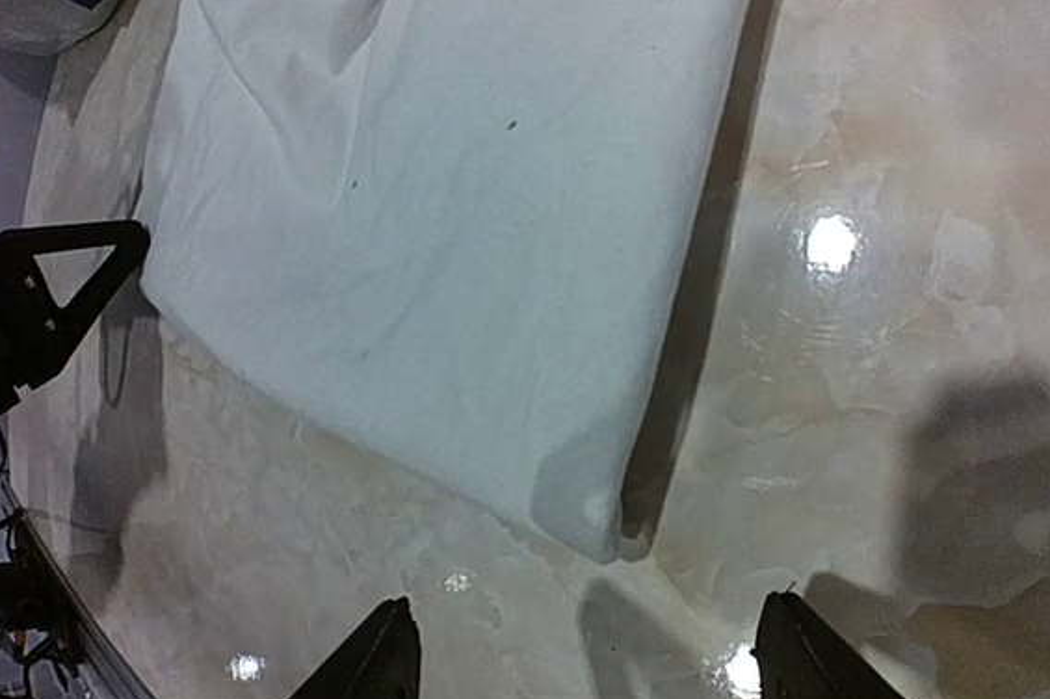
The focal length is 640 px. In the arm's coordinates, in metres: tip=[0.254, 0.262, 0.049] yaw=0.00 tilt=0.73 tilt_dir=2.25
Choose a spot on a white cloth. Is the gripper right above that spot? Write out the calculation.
White cloth: pixel (443, 90)
Going straight down, the gripper lands at: (681, 567)
Error right in the picture ~ -0.049 m
Error up in the picture ~ 0.112 m
Picture right, in the arm's axes = (cos(yaw), sin(yaw)) = (cos(0.00), sin(0.00)) = (1.000, 0.000)
Picture up, in the arm's axes = (-sin(yaw), cos(yaw)) = (0.000, 1.000)
Move = error right * picture right + error up * picture up = -0.049 * (1.000, 0.000) + 0.112 * (0.000, 1.000) = (-0.049, 0.112) m
New position = tip + move = (0.254, 0.262) + (-0.049, 0.112) = (0.205, 0.374) m
Distance to move = sqrt((-0.049)**2 + 0.112**2) = 0.122 m
Lined up (within 0.02 m)? 0.122 >= 0.02, so no
